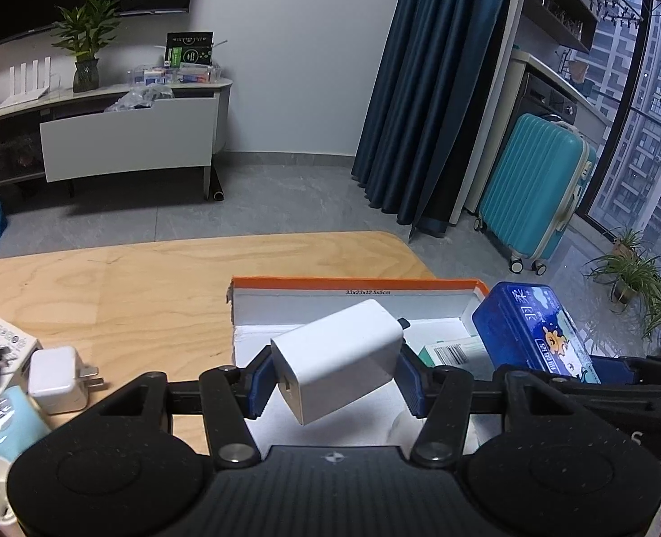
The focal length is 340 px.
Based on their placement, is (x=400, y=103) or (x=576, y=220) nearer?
(x=400, y=103)

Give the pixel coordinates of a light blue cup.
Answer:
(6, 419)

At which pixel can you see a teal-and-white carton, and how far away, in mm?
[451,351], 228 mm

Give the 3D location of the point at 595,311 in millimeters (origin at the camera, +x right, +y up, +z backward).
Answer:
(1136, -174, -1104)

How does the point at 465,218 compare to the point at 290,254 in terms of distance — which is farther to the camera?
the point at 465,218

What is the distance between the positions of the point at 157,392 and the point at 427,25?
131.4 cm

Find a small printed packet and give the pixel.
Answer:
[11,340]

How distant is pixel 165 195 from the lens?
3.710 feet

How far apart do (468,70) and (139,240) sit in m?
1.144

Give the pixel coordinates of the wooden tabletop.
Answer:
(159,284)

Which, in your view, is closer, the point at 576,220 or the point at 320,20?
the point at 320,20

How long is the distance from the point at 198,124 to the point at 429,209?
841 millimetres

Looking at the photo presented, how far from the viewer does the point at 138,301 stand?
0.255 m

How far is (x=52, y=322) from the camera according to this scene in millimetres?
211

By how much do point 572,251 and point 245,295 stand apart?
6.416 feet

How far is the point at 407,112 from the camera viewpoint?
113.6cm

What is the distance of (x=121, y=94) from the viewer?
79.5 centimetres

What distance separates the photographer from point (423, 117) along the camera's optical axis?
110.0 cm

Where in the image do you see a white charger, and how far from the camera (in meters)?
[339,360], 0.112 meters

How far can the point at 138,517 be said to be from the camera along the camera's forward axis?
4.0 centimetres

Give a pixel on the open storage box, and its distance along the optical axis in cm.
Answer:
[357,286], 25.7 cm

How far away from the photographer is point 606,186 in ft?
5.747

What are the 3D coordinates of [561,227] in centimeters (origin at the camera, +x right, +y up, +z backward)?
(87.2, 16.3, -104.4)
